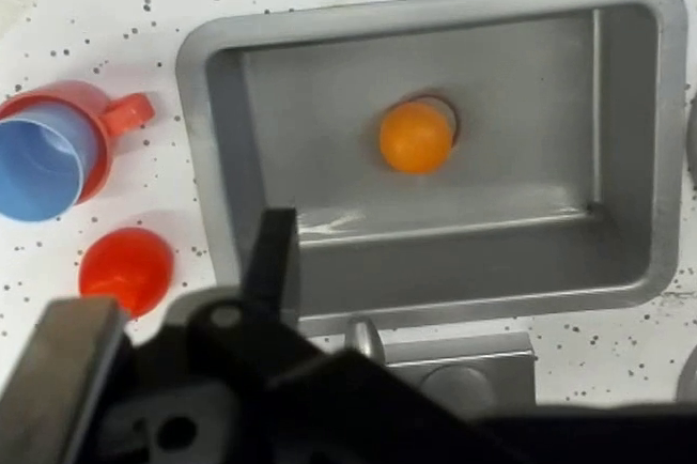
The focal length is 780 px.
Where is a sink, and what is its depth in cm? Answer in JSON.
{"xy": [509, 71], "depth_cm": 46.0}
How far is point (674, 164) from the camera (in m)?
0.40
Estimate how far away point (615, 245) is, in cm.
45.1
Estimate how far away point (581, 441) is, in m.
0.09
